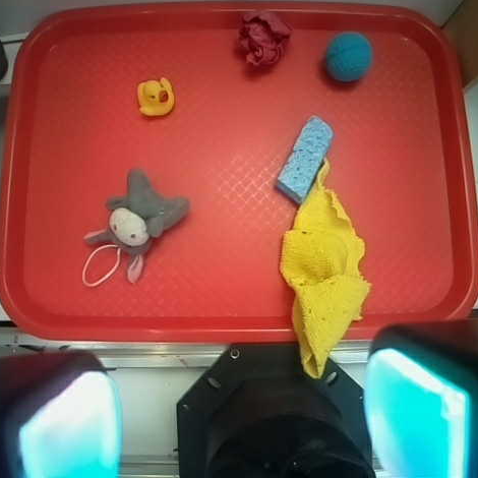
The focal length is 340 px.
- Suppose the camera sits at the origin with axes x right, y down, z forward. Where, in millimetres, is the yellow duck?
= [-80, -131, 303]
- Estimate the camera-relative 3D coordinates of the grey plush mouse. Units: millimetres. Axes: x right, y down, z forward.
= [-89, -15, 271]
